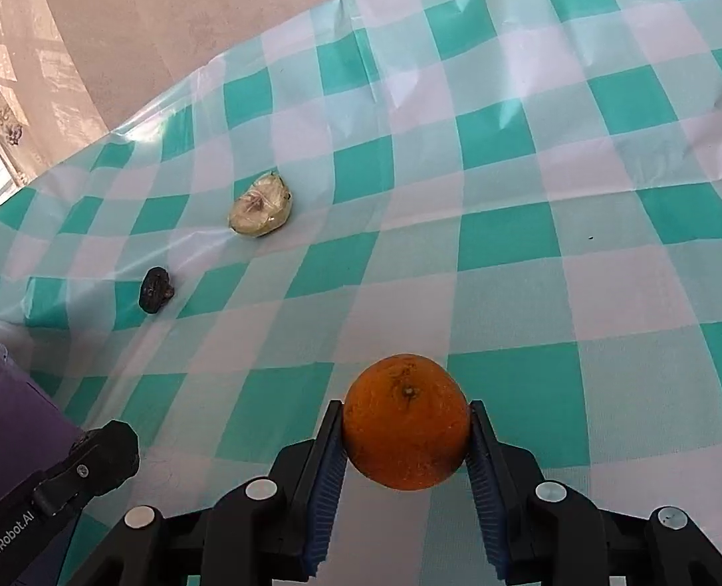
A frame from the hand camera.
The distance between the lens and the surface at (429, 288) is twenty-two centimetres.
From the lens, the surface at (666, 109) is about twenty-one centimetres away.
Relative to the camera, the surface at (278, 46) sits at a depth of thirty-six centimetres.
